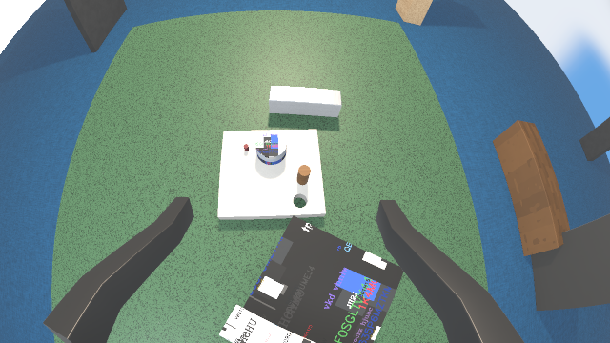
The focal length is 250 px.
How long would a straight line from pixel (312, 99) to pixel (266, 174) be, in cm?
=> 13.1 centimeters
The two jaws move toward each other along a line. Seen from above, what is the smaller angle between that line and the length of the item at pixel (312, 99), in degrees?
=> 0 deg
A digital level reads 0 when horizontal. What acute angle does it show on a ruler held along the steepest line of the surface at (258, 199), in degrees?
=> 0 deg
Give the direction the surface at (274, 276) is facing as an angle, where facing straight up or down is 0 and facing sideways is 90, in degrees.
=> 0 deg
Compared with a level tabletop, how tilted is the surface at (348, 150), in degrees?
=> 0 deg
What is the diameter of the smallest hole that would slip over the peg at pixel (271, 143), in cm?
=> 4.0 centimeters
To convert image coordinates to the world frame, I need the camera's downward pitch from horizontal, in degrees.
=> 65 deg
